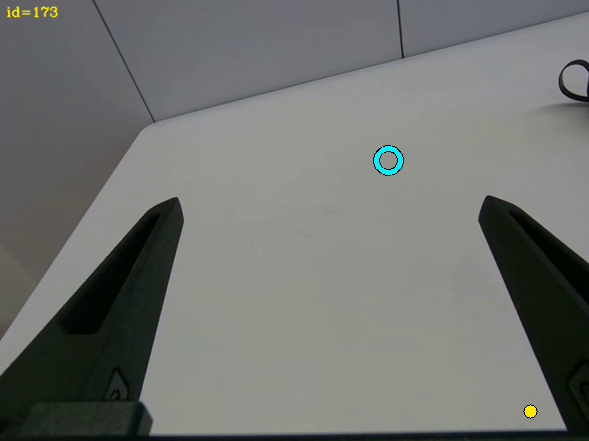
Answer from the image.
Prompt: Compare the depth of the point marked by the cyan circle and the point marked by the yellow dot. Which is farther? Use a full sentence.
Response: For the point marked by the cyan circle versus the point marked by the yellow dot, the deeper object is the point marked by the cyan circle.

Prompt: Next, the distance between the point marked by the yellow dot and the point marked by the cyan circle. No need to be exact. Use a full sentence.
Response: Measured point to point, the point marked by the yellow dot and the point marked by the cyan circle are 25 centimetres apart.

